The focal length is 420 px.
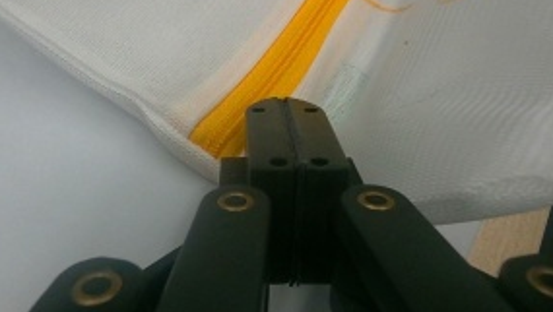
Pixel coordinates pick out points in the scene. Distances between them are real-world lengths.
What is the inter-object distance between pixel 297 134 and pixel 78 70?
0.072m

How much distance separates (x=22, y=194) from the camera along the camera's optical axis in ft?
0.346

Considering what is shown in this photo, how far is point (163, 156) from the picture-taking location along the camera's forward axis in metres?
0.107

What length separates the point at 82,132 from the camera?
115 millimetres

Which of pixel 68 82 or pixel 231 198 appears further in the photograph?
pixel 68 82

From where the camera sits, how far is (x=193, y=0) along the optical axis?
13.5cm

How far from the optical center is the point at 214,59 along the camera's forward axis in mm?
113

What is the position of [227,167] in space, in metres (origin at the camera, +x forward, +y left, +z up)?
(0.089, 0.010, -0.002)

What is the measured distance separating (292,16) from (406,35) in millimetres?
33

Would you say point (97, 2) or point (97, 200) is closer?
point (97, 200)

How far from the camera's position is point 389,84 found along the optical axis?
112 millimetres

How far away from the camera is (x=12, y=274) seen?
0.096 metres

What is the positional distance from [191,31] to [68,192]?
5.9cm

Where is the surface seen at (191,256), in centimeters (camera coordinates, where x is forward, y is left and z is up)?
(6.1, 1.3, -1.5)

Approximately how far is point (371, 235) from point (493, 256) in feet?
0.148

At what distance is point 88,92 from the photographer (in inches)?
4.76

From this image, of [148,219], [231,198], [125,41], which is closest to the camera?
[231,198]

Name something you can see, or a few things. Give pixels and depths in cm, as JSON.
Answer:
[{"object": "zipper", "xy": [299, 37], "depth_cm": 11.9}]
